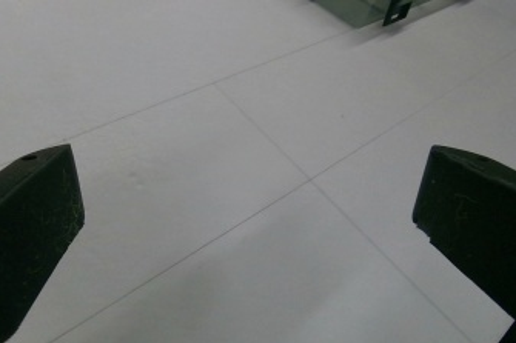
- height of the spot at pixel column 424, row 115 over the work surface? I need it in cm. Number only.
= 0.0
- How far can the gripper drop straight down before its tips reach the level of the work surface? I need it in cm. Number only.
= 6.0
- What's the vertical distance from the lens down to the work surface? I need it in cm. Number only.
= 14.5
